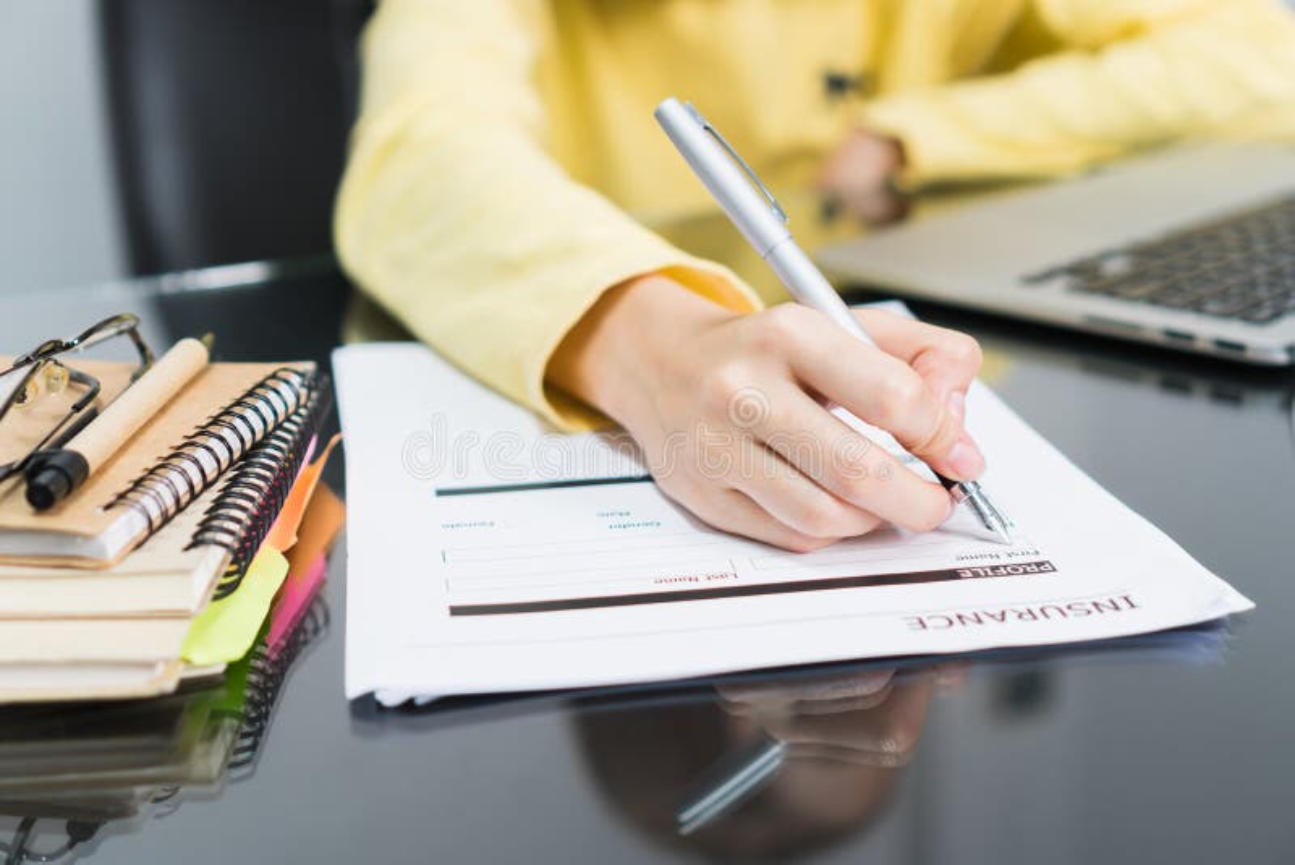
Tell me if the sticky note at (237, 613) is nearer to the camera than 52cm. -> yes
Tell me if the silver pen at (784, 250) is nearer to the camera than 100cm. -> yes
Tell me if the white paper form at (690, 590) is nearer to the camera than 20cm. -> no
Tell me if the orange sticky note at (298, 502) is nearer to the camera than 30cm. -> no
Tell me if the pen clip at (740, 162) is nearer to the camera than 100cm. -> yes
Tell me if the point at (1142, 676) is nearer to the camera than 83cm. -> yes
